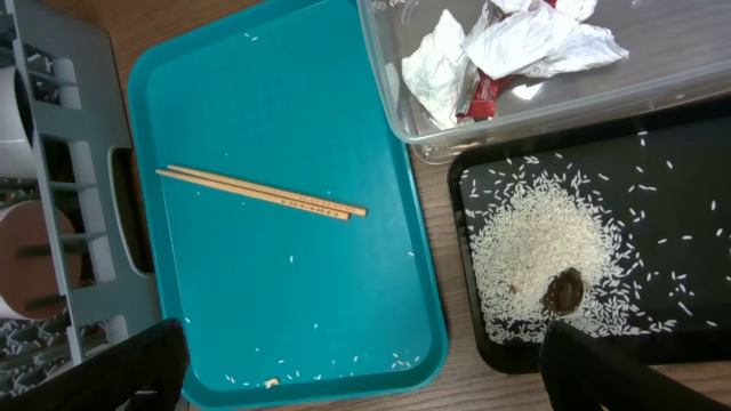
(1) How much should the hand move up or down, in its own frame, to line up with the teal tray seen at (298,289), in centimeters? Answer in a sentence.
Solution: Go 17.0 cm down.
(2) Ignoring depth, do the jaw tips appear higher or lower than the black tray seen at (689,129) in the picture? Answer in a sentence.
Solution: The jaw tips are lower in the picture.
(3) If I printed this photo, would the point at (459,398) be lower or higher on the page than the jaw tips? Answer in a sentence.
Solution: The point at (459,398) is lower in the photo.
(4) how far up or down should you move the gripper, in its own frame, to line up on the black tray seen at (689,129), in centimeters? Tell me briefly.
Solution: 0.2 cm up relative to the gripper axis.
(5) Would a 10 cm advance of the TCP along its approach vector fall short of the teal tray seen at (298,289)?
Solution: Yes.
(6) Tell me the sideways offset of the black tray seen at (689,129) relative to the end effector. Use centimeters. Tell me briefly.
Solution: About 26.6 cm to the right.
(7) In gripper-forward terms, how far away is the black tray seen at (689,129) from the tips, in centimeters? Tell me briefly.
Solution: Approximately 22.9 cm.
